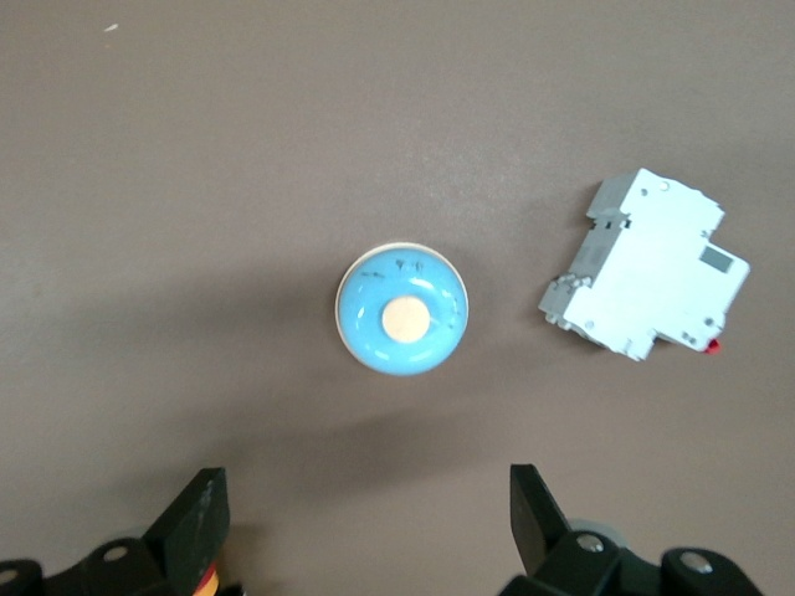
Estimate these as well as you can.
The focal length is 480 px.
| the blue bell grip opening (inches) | 2.3 |
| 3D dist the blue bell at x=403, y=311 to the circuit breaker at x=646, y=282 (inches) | 4.3 |
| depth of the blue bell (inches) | 7.9 |
